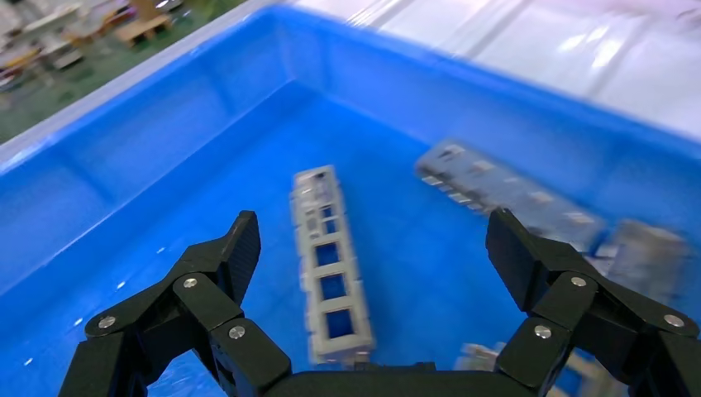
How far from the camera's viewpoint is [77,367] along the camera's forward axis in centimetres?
7.7

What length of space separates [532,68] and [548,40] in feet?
0.173

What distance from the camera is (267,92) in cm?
36.4

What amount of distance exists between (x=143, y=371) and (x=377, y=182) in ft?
0.696

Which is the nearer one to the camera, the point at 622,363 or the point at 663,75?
the point at 622,363

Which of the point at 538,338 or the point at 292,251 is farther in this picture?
the point at 292,251

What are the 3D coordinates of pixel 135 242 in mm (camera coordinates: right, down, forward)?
(-167, 31, 277)

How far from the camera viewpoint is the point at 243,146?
0.327 metres

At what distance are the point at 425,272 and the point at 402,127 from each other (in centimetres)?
13.4

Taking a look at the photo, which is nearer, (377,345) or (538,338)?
(538,338)

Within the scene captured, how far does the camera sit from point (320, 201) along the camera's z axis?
257 millimetres

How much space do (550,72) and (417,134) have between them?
150mm

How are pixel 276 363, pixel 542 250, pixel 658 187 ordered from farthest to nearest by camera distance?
1. pixel 658 187
2. pixel 542 250
3. pixel 276 363

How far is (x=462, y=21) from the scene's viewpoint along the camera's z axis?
403 mm

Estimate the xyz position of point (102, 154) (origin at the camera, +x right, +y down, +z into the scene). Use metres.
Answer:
(-0.188, -0.037, 0.271)

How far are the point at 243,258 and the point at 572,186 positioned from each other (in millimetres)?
209

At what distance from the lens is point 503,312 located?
0.212 m

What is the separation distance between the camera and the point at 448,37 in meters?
0.387

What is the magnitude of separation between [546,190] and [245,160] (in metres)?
0.239

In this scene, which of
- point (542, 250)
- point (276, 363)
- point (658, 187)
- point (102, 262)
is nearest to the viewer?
point (276, 363)

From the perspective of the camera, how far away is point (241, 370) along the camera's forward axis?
0.075 metres

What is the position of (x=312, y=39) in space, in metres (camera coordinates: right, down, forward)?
(-0.034, -0.143, 0.313)

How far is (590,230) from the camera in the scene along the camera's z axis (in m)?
0.222
